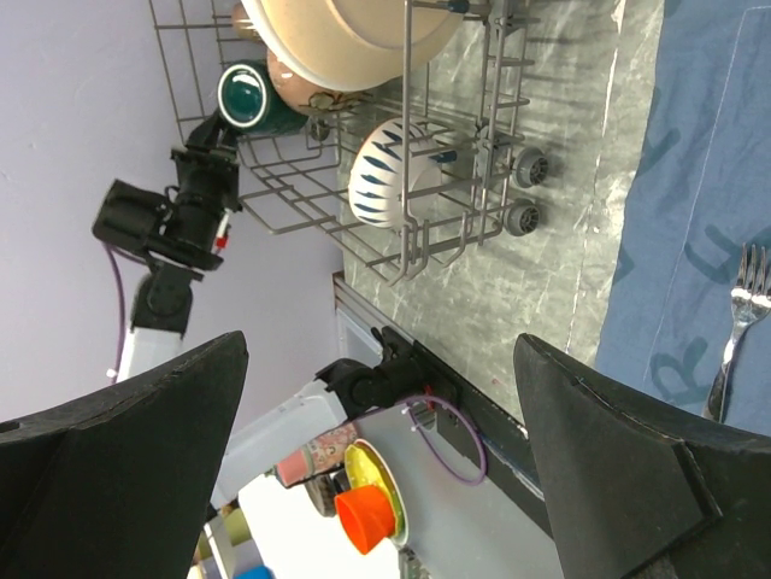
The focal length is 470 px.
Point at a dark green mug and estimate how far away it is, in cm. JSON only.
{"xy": [253, 107], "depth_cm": 54.8}
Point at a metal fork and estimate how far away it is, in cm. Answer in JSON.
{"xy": [751, 294], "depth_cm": 30.4}
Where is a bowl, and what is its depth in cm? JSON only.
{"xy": [343, 45], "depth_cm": 31.9}
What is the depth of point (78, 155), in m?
0.642
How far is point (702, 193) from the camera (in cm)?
31.4
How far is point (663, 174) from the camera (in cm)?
33.4
